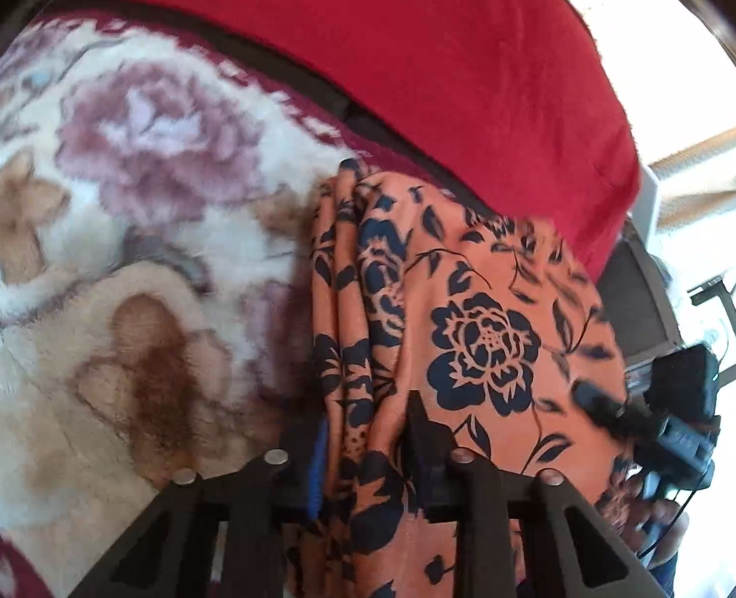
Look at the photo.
What is the direct line distance between the surface at (390, 137) and the surface at (275, 483)? Reply in plain English. Just about 15.0 inches.
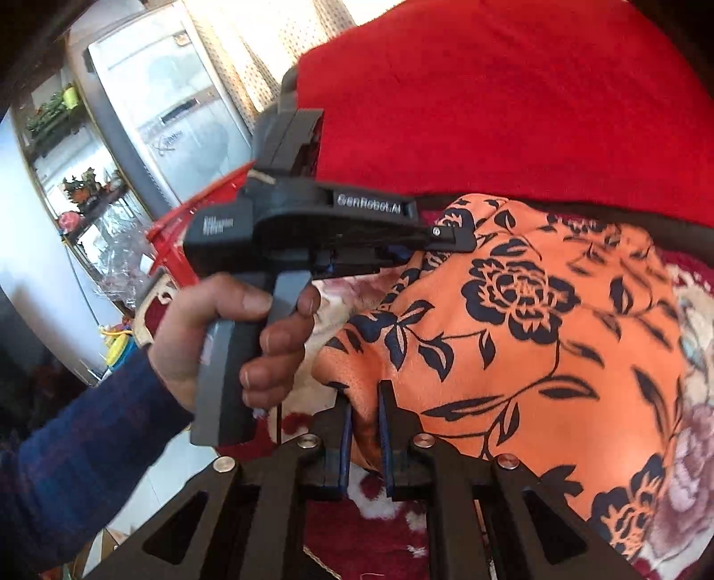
What is the direct line distance between the surface at (300, 107) and the surface at (358, 397)? Reply in plain English. Just about 29.2 inches.
